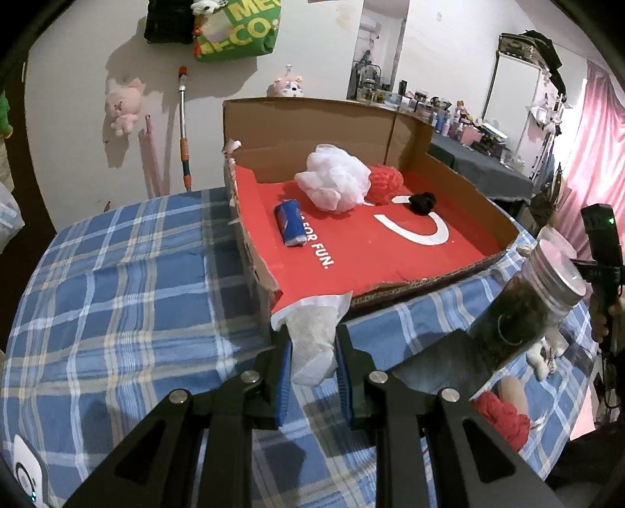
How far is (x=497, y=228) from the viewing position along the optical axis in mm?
285

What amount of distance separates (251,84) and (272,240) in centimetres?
104.2

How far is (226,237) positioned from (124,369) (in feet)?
0.580

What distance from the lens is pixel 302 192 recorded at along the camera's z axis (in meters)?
0.346

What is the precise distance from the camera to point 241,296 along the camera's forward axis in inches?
8.06

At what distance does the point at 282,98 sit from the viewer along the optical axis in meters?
0.267

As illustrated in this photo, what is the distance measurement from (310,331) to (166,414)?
3.00 inches

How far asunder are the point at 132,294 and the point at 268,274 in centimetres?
15.4

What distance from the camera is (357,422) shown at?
0.061m

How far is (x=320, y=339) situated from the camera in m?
0.109

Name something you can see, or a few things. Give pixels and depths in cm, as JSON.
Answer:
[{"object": "cardboard box", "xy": [391, 129], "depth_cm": 35.8}, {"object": "white sock", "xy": [315, 344], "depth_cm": 10.6}]

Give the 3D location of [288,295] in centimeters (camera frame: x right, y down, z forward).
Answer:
(-2.0, 2.0, 19.5)

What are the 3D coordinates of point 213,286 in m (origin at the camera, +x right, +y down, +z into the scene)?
(-0.092, 0.014, 0.207)

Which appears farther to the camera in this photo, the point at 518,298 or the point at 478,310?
the point at 478,310

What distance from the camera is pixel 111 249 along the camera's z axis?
0.223m

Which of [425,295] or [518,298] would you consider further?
[425,295]

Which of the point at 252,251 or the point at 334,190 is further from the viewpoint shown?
the point at 334,190

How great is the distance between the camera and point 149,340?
0.157 meters
